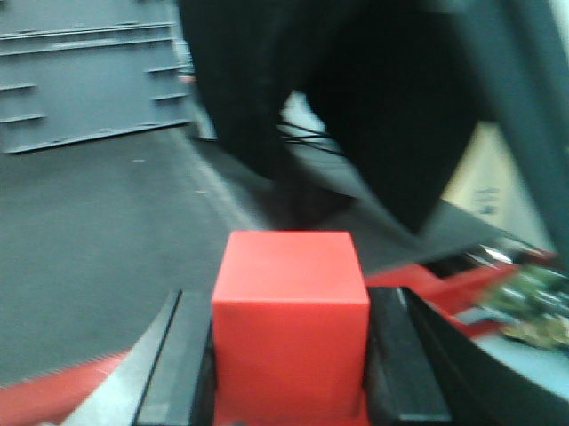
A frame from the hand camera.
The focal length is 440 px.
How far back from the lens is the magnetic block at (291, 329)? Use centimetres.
9.3 cm
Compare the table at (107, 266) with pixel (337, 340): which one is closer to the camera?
pixel (337, 340)
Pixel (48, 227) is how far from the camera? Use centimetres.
66.5 cm
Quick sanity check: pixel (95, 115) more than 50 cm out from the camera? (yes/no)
yes
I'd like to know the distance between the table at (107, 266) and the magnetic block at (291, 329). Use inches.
20.7 in
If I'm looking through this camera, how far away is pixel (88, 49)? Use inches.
37.3 in
